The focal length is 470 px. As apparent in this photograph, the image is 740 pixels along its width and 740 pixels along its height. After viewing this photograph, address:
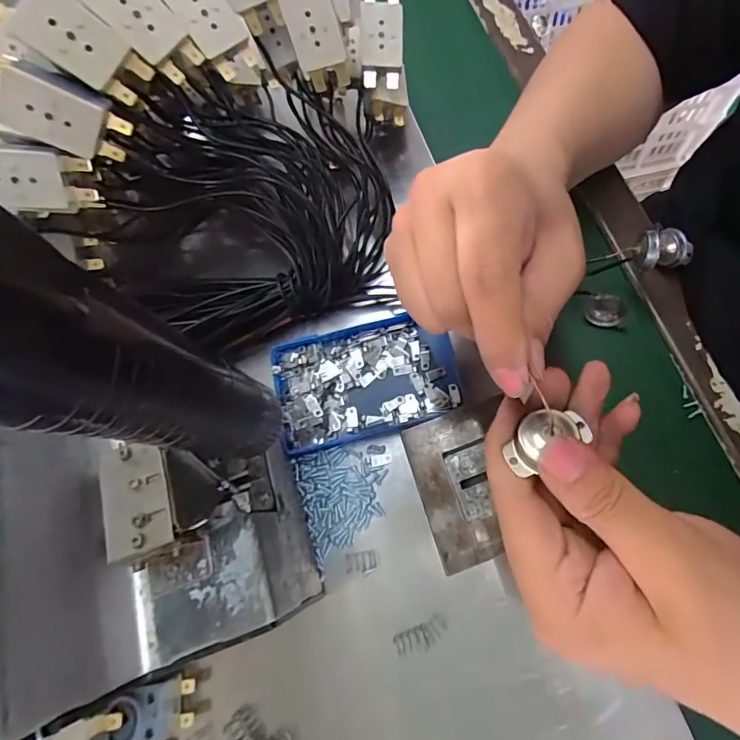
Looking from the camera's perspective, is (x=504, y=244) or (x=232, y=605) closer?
(x=504, y=244)

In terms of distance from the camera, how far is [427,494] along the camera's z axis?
259 mm

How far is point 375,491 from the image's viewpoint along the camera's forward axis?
29.0cm

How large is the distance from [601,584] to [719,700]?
0.051 meters

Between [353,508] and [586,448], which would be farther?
[353,508]

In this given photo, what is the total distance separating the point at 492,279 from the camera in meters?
0.151

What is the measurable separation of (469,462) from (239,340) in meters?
0.169

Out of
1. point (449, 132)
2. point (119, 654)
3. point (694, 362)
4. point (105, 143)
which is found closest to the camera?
point (119, 654)

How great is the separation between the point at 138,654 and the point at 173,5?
11.58 inches

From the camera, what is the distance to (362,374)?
30.9cm

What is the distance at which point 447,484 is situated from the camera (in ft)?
0.851

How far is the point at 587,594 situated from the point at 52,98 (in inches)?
11.68

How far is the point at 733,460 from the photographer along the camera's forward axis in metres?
0.272

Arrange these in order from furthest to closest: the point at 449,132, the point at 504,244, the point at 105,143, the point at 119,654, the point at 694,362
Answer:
the point at 449,132
the point at 694,362
the point at 105,143
the point at 119,654
the point at 504,244

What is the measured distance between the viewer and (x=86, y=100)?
225 millimetres

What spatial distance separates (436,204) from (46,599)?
0.197 metres

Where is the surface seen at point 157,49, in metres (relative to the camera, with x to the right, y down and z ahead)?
(-0.102, -0.159, 0.237)

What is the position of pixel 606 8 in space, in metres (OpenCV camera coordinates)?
(0.167, -0.255, 0.286)

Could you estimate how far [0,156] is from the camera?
23.8cm

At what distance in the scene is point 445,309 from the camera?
0.555ft

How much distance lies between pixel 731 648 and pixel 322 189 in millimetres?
286

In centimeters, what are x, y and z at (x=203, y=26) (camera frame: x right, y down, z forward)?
(-8.3, -17.7, 24.2)

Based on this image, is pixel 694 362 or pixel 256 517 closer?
pixel 256 517
